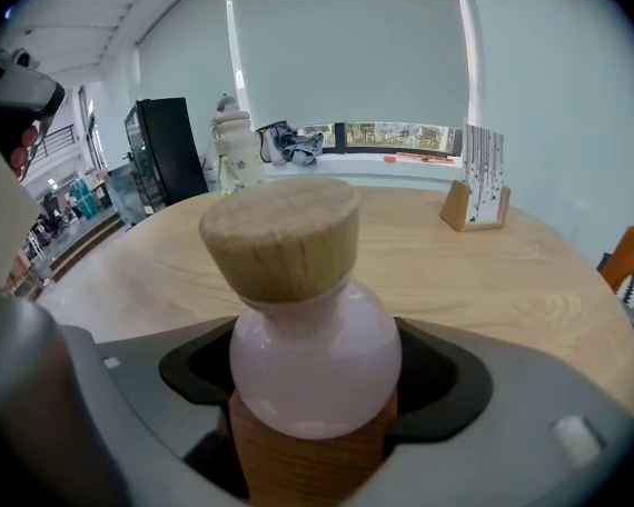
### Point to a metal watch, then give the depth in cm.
metal watch not found

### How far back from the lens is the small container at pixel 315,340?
6.9 centimeters

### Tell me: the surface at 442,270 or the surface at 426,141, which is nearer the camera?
the surface at 442,270

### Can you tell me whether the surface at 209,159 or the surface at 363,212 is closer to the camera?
the surface at 363,212

